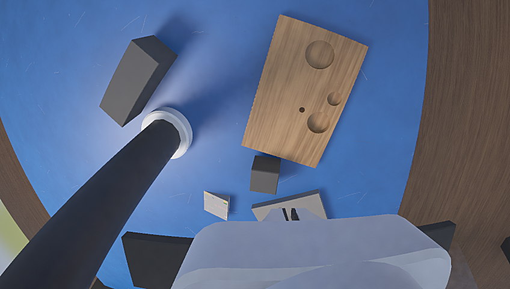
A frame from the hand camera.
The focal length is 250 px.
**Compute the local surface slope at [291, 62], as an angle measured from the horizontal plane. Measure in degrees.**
about 0°

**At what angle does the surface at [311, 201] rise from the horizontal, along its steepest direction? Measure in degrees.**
about 0°

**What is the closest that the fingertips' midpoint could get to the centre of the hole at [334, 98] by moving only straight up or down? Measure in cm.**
about 6.1 centimeters

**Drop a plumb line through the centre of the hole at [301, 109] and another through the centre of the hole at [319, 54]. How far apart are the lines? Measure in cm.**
about 8.2 centimeters

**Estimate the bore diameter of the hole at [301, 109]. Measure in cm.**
about 0.8 centimeters

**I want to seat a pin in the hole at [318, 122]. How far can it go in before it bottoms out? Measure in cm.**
about 1.0 centimeters

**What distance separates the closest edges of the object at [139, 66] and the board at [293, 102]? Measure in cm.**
about 12.7 centimeters

